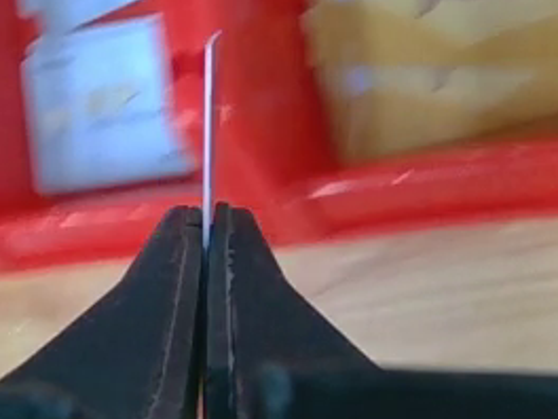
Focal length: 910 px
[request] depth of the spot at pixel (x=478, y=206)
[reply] 27 centimetres
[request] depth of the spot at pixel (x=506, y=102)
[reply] 29 centimetres
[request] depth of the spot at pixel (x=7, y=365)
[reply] 37 centimetres
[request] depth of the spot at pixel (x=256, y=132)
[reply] 26 centimetres
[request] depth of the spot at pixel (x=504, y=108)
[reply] 29 centimetres
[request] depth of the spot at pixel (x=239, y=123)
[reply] 25 centimetres
